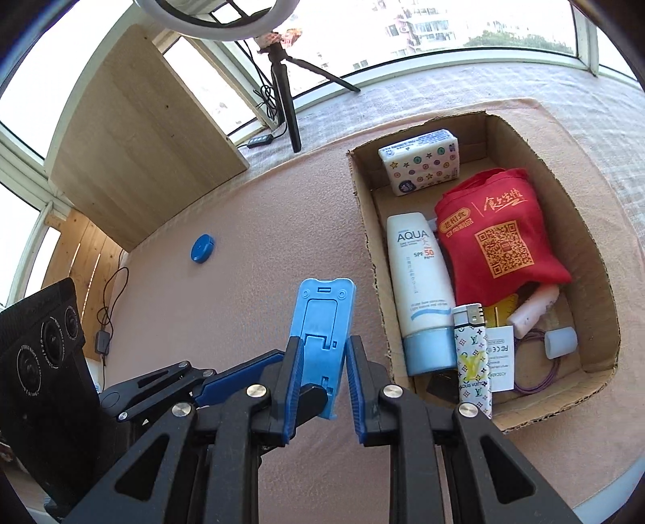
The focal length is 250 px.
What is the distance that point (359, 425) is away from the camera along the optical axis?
69 millimetres

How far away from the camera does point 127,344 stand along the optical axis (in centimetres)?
43.7

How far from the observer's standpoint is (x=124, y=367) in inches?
16.27

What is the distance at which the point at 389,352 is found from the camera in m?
0.139

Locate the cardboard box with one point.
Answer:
[596,282]

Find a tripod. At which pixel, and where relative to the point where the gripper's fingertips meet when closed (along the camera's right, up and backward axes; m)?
(288,100), offset (-0.057, 0.322, -0.191)

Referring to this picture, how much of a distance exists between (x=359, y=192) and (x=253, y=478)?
20.8 cm

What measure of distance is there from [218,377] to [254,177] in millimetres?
378

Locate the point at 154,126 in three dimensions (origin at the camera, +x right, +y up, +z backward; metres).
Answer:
(-0.321, 0.292, -0.323)

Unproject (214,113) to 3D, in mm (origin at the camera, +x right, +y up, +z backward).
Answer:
(-249, 379, -435)

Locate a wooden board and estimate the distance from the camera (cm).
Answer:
(141,133), 32.8 cm

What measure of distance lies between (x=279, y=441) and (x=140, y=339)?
51.3 centimetres

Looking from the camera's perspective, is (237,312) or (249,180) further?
(249,180)

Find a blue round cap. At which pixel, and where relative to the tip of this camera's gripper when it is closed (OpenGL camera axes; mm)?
[202, 249], offset (-197, 86, -239)

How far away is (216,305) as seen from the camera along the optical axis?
1.059 ft

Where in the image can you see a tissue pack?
(421, 161)

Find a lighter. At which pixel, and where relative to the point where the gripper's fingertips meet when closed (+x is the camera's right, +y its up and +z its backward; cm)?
(474, 355), offset (9.6, -1.2, -0.6)

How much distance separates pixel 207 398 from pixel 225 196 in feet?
1.313

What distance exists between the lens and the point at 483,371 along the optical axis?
128mm

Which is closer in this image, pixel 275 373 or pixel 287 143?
pixel 275 373

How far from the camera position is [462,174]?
8.75 inches

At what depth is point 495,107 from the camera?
0.235m

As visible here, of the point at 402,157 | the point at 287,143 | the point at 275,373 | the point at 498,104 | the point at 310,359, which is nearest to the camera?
the point at 275,373
